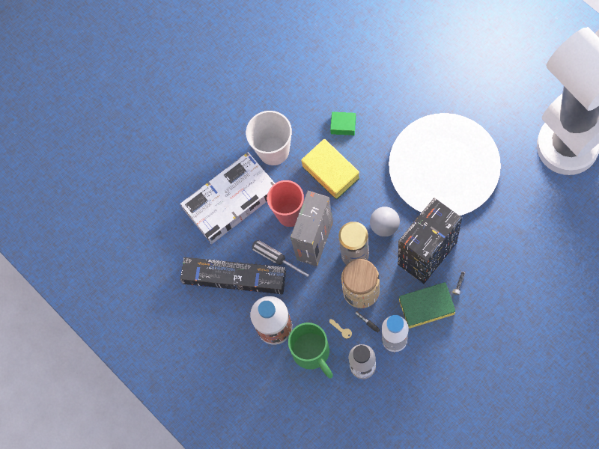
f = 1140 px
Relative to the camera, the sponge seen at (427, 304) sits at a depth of 6.9 feet.
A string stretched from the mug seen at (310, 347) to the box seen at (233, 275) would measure 0.6 feet.
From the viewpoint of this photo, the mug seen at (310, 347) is 7.0 feet away.
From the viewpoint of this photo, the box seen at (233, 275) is 7.0 feet away.
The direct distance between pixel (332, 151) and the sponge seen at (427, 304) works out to 1.1 feet.
